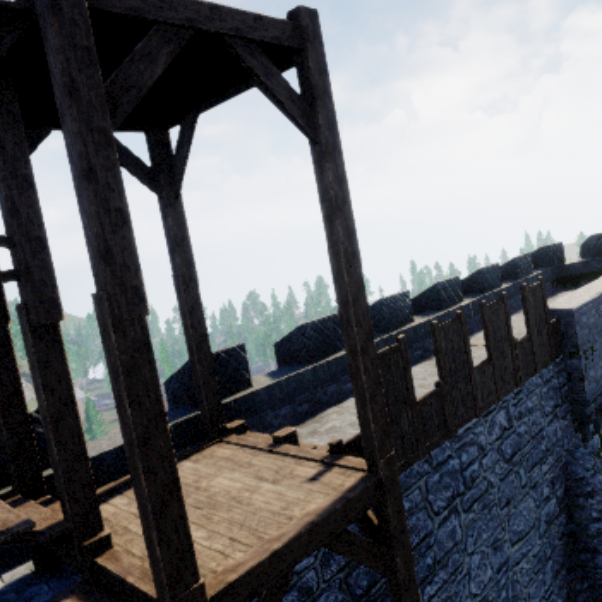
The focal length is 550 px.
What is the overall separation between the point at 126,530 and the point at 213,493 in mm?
1163

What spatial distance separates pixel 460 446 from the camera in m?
10.6

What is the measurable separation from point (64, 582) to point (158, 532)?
3.70 meters

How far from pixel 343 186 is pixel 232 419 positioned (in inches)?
241

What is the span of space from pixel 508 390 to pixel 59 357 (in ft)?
29.9

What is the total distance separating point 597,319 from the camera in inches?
580

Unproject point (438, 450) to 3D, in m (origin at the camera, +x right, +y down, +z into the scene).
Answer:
(2.59, 2.76, 10.09)

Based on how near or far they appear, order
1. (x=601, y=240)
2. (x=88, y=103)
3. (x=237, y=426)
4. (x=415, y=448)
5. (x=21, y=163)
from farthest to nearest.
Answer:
(x=601, y=240) > (x=237, y=426) > (x=415, y=448) > (x=21, y=163) > (x=88, y=103)

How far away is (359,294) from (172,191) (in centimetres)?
439

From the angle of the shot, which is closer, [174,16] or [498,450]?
[174,16]

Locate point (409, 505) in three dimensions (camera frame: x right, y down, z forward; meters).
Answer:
(1.90, 3.50, 9.43)

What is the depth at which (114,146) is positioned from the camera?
501 centimetres

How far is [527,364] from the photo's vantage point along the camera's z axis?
12605mm

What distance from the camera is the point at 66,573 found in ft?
26.7

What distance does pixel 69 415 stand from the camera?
6741 millimetres

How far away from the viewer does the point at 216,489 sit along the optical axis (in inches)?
317

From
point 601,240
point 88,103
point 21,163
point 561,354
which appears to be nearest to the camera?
point 88,103

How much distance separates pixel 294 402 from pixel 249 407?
3.98 feet

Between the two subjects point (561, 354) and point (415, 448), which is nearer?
point (415, 448)

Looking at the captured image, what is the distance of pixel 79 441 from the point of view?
6803 millimetres

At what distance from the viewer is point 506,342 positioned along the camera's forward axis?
12.0 meters

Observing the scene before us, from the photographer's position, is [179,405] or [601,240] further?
[601,240]

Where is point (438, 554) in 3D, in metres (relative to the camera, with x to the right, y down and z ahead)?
(2.53, 4.59, 9.92)
